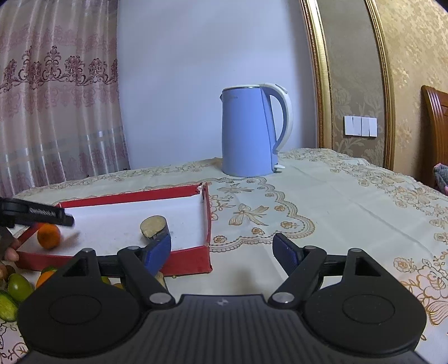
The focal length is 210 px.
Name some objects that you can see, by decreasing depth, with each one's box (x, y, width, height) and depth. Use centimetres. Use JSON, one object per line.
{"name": "white light switch", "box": [344, 116, 9, 20], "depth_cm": 79.8}
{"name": "white light switch", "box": [353, 116, 8, 20], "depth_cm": 78.2}
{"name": "white light switch", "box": [361, 117, 9, 20], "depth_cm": 76.7}
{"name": "white light switch", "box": [369, 118, 8, 19], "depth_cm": 75.9}
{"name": "blue electric kettle", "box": [220, 83, 73, 94], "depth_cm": 50.2}
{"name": "red and white box", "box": [16, 184, 196, 92], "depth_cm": 31.6}
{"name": "cylindrical cork-topped object", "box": [140, 215, 29, 25], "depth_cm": 24.9}
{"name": "orange fruit", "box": [37, 223, 24, 26], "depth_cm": 22.9}

